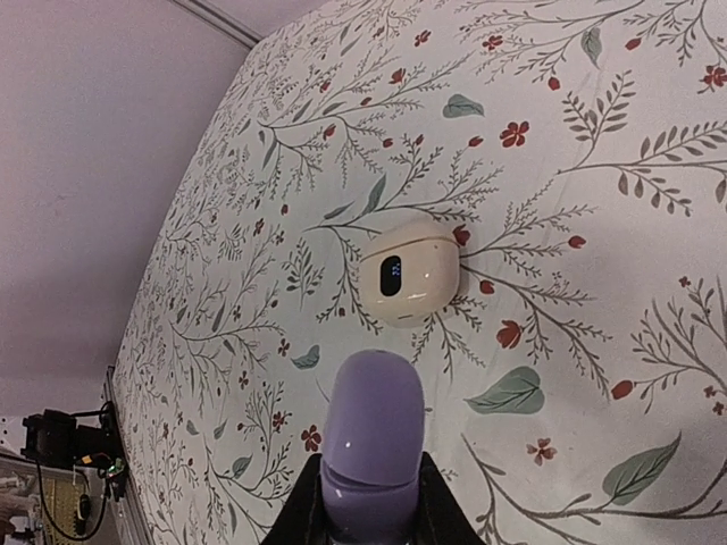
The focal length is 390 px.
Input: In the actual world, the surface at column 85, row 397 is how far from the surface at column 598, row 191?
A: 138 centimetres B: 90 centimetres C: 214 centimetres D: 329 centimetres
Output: B
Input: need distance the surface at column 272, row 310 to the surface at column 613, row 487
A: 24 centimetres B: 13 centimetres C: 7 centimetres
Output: A
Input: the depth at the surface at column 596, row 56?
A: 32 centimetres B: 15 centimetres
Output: B
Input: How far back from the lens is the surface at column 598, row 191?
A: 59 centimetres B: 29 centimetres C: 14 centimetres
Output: C
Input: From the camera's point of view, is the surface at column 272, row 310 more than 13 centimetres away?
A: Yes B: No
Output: A
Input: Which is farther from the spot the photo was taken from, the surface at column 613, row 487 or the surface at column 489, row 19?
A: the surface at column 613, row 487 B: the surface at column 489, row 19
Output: B
